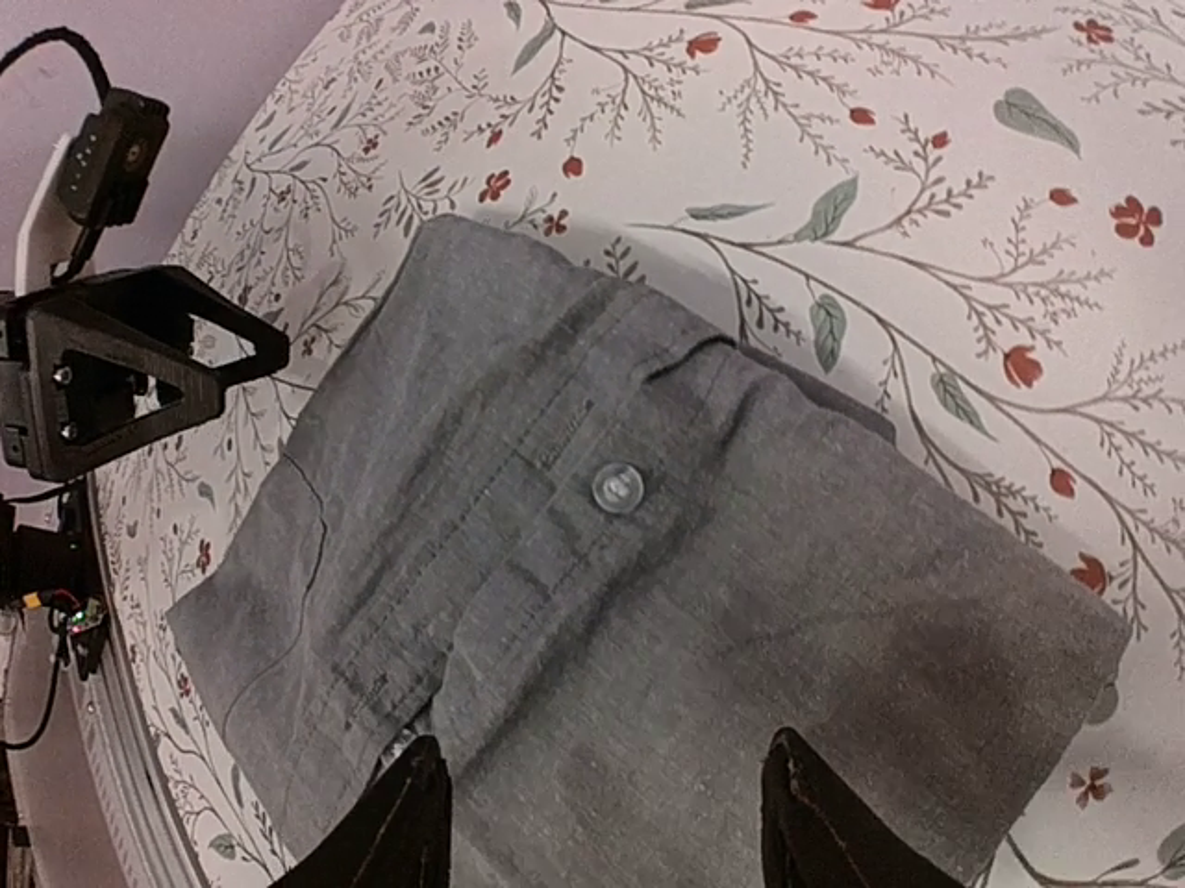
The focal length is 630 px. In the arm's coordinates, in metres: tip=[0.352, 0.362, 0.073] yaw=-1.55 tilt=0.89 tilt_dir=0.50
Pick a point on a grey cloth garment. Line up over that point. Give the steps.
Grey cloth garment: at (611, 665)
Going straight down, the gripper lands at: (706, 726)
Offset right in the picture ~ -0.022 m
Offset up in the picture ~ 0.014 m
Picture right, in the arm's axes = (cos(yaw), sin(yaw)) = (cos(-1.55), sin(-1.55)) = (0.021, -1.000)
Picture up, in the arm's axes = (-sin(yaw), cos(yaw)) = (1.000, 0.021)
Move = offset right * picture right + offset up * picture up = -0.022 * (0.021, -1.000) + 0.014 * (1.000, 0.021) = (0.014, 0.022) m
New position = tip + move = (0.352, 0.362) + (0.014, 0.022) = (0.366, 0.384) m
Length of the move = sqrt(0.014**2 + 0.022**2) = 0.026 m
Lined up already (within 0.02 m)? 0.026 >= 0.02, so no
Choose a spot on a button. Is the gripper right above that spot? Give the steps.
Button: at (619, 489)
Going straight down, the gripper lands at: (706, 726)
Offset right in the picture ~ -0.017 m
Offset up in the picture ~ 0.056 m
Picture right, in the arm's axes = (cos(yaw), sin(yaw)) = (cos(-1.55), sin(-1.55)) = (0.021, -1.000)
Picture up, in the arm's axes = (-sin(yaw), cos(yaw)) = (1.000, 0.021)
Move = offset right * picture right + offset up * picture up = -0.017 * (0.021, -1.000) + 0.056 * (1.000, 0.021) = (0.056, 0.018) m
New position = tip + move = (0.352, 0.362) + (0.056, 0.018) = (0.408, 0.380) m
Length of the move = sqrt(0.056**2 + 0.018**2) = 0.059 m
Lined up (within 0.02 m)? 0.059 >= 0.02, so no
